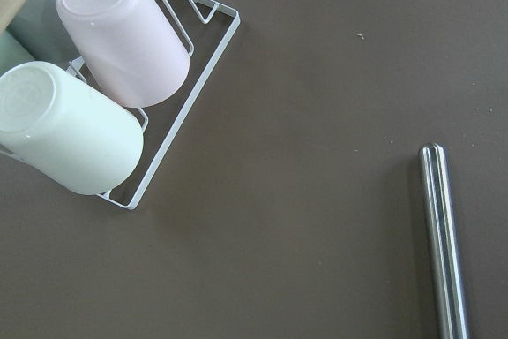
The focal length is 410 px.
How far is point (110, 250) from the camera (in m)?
0.383
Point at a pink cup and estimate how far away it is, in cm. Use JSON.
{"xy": [132, 49], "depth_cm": 27.8}
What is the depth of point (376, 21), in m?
0.432
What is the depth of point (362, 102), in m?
0.410
